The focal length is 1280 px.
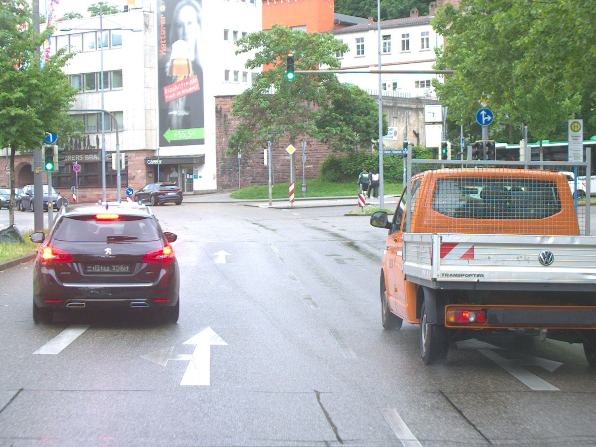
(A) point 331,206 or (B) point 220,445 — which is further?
(A) point 331,206

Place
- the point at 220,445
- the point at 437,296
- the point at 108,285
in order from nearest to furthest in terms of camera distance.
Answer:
1. the point at 220,445
2. the point at 437,296
3. the point at 108,285

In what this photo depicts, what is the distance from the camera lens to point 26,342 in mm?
13770

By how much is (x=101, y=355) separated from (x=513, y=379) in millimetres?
4221

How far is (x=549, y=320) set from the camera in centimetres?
1088

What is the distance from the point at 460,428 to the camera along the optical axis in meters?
9.10

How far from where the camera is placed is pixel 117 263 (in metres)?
14.4

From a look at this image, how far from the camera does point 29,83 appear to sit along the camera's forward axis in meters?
33.5

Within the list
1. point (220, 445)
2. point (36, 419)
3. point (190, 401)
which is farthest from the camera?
point (190, 401)

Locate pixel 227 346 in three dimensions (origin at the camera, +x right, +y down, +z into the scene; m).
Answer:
(-0.75, 1.31, 13.58)

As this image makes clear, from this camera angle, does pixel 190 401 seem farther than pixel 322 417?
Yes

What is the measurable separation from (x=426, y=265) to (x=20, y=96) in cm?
2224

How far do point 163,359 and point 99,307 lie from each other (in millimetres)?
2187

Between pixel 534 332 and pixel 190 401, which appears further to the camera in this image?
pixel 534 332

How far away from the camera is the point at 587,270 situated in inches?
423

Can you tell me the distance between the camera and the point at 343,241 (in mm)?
39642

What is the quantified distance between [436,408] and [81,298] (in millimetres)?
5453

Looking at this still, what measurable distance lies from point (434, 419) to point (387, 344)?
4573 millimetres

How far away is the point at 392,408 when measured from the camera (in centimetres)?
991

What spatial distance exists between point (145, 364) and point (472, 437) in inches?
173

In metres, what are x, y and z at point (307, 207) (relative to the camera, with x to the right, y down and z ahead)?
(0.47, -0.83, 66.92)

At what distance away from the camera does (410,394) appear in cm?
1064

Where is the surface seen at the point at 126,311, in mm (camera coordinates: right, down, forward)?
(-1939, 992, 14412)
